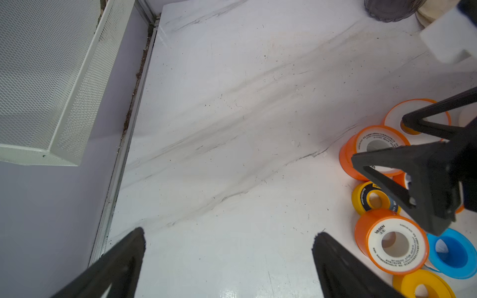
Along the gripper's pointing direction, would the yellow spool at pixel (370, 198) lie beyond a 0.052 m advance? Answer yes or no.
=> Yes
Side of the yellow spool at pixel (370, 198) with respect to the end effector: left or right? Reply in plain English.
=> From what I can see, right.
The distance from the gripper fingertips to the orange spool at pixel (390, 238) is what? Reply in plain English.
=> About 0.260 m from the orange spool at pixel (390, 238).
